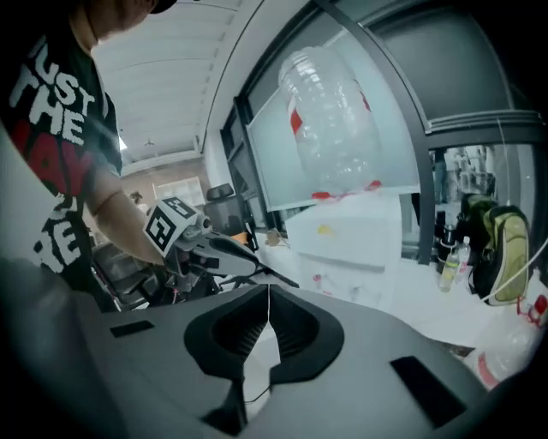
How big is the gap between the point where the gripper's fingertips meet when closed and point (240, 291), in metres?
0.02

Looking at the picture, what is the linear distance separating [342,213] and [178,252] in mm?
311

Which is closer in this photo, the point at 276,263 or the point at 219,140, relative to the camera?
the point at 276,263

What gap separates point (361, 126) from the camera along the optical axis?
8.86 inches

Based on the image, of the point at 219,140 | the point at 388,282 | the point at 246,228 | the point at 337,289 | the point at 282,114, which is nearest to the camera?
the point at 388,282

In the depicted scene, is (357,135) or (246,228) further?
(246,228)

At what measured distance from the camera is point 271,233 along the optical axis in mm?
1506

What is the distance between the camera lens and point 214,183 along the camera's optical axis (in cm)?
259.9

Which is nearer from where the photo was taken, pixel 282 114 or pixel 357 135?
pixel 357 135

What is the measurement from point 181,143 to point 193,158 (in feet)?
1.56

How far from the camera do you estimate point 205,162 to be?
9.066 ft

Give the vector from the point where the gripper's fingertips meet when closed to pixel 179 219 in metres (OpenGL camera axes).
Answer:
(-0.126, 0.053, -0.054)

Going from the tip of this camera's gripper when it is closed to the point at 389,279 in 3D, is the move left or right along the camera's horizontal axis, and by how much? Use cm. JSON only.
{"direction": "right", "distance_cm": 25.0}

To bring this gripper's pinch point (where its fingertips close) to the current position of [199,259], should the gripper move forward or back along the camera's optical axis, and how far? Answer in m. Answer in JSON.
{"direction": "forward", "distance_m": 0.072}

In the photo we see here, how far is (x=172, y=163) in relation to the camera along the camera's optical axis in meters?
2.48

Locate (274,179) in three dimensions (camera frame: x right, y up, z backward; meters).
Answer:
(0.011, 0.488, -1.530)

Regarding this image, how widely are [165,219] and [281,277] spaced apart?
1.43 metres

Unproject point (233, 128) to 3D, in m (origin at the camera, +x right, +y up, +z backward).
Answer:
(-0.735, 1.679, -2.032)

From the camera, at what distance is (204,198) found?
9.356ft

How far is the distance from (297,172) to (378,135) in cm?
100.3

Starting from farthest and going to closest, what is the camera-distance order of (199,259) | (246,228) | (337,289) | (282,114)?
1. (246,228)
2. (282,114)
3. (337,289)
4. (199,259)

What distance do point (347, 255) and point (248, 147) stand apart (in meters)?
1.81

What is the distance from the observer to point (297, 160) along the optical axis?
1.16 meters

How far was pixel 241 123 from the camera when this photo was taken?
154.5cm

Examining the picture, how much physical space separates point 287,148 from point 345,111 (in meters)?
1.09

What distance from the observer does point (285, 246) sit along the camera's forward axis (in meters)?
1.38

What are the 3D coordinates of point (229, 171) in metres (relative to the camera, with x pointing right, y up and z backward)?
(-0.848, 0.935, -2.371)
